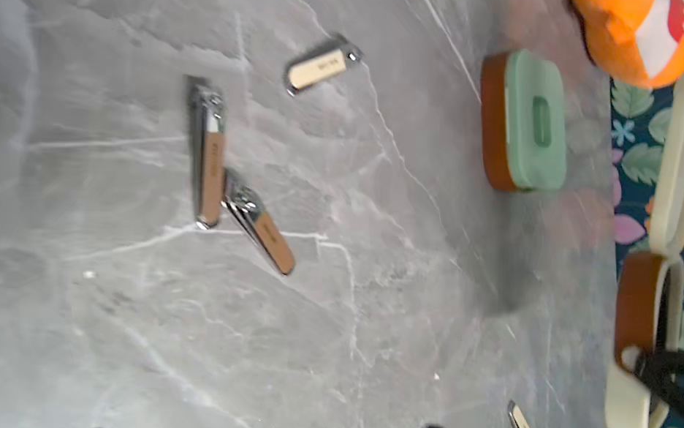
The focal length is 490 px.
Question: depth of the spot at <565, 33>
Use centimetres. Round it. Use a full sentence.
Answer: From the viewpoint of this photo, the spot at <565, 33> is 59 centimetres away.

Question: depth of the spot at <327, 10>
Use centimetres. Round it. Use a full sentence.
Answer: From the viewpoint of this photo, the spot at <327, 10> is 27 centimetres away.

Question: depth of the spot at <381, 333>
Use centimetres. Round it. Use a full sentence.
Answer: From the viewpoint of this photo, the spot at <381, 333> is 31 centimetres away.

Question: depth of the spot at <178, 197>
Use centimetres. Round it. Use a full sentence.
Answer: From the viewpoint of this photo, the spot at <178, 197> is 20 centimetres away.

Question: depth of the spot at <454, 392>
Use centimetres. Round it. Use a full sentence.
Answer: From the viewpoint of this photo, the spot at <454, 392> is 37 centimetres away.

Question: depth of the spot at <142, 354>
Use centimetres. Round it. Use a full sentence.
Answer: From the viewpoint of this photo, the spot at <142, 354> is 19 centimetres away.

